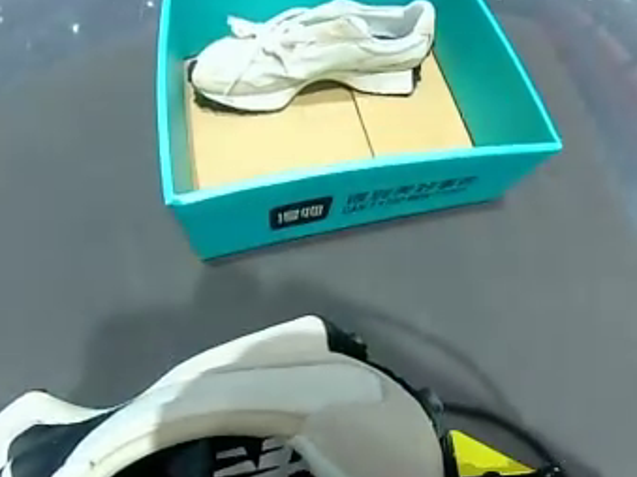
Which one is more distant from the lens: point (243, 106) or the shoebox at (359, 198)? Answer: point (243, 106)
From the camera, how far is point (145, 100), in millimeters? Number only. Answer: 470
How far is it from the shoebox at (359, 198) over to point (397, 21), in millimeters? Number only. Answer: 257
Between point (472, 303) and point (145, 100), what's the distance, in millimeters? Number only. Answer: 485
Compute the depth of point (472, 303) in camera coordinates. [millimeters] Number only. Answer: 429
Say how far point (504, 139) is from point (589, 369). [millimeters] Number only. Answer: 323
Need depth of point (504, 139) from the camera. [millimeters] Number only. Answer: 427
